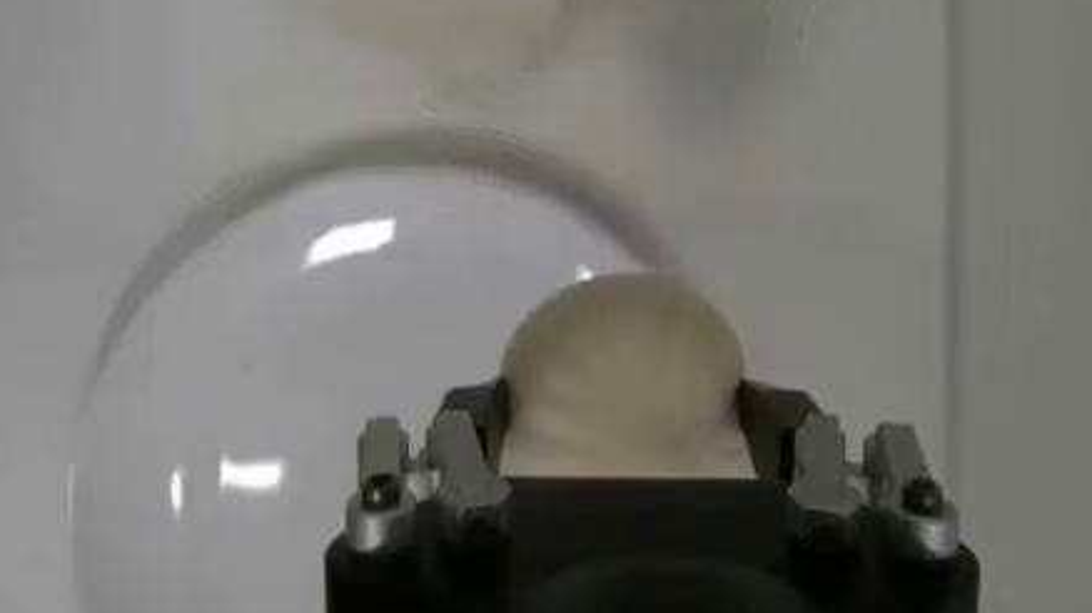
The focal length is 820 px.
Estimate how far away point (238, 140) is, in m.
0.42
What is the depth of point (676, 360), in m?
0.23
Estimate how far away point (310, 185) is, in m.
0.40
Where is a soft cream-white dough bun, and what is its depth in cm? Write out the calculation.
Position in the image: (622, 355)
Edge pixels: (504, 376), (741, 376)
Size in pixels = 741 - 504 = 237 px
Real size: about 6.7 cm
Depth = focal length * real size / size in pixels = 820 * 6.7 / 237 = 23.2 cm
